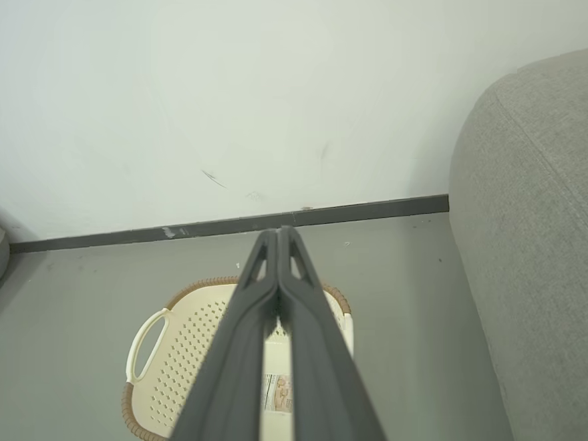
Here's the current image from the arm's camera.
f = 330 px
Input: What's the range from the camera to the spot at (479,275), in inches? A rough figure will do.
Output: 15 inches
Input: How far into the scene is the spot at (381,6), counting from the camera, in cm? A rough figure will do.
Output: 47 centimetres
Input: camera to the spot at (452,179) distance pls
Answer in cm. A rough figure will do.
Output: 50 centimetres
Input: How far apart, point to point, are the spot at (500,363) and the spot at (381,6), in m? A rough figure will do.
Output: 0.46 metres
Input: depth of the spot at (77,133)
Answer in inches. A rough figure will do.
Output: 27 inches
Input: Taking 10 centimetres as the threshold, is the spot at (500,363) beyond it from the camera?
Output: yes
